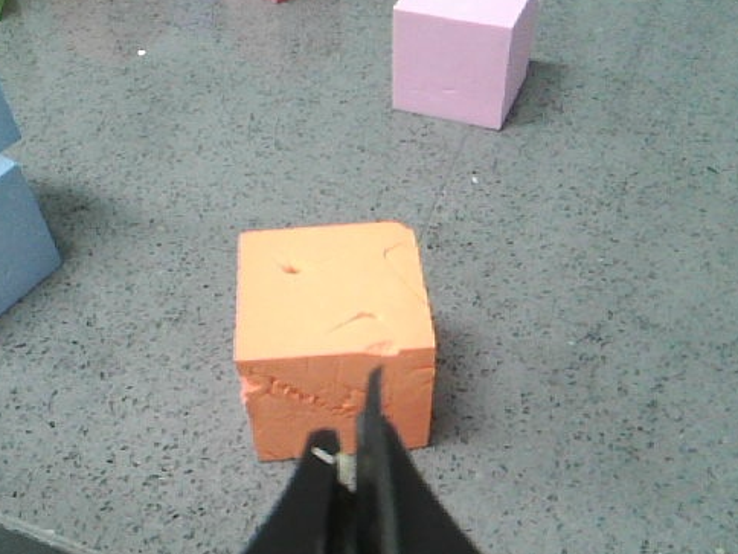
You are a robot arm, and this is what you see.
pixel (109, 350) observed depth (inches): 12.1
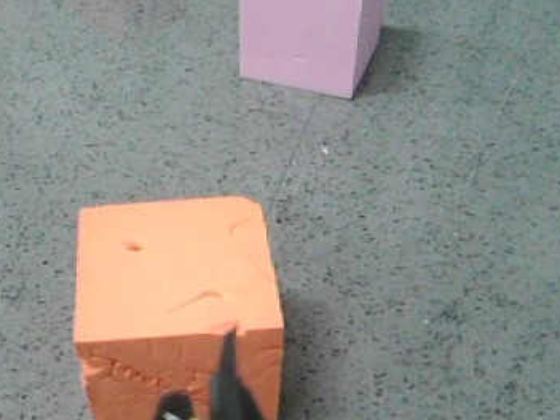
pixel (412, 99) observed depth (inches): 16.6
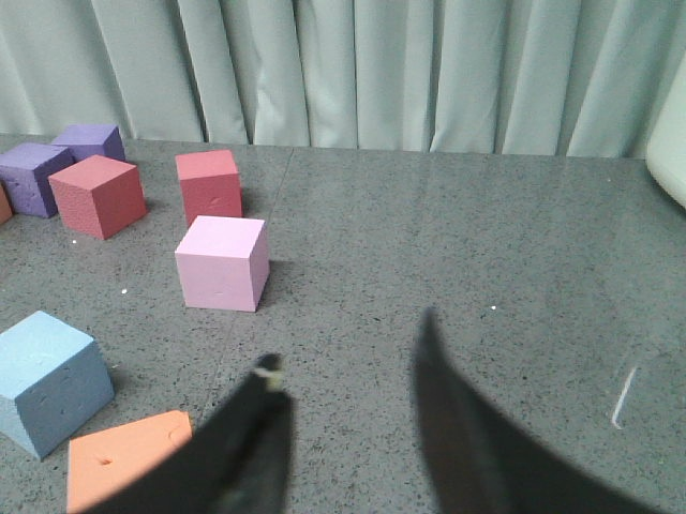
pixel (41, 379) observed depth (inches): 12.9
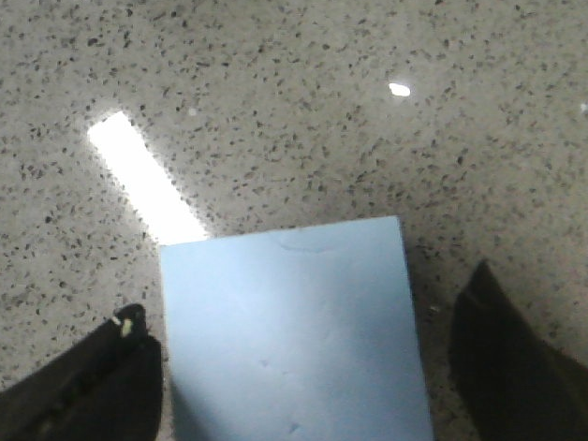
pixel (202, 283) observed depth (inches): 4.3
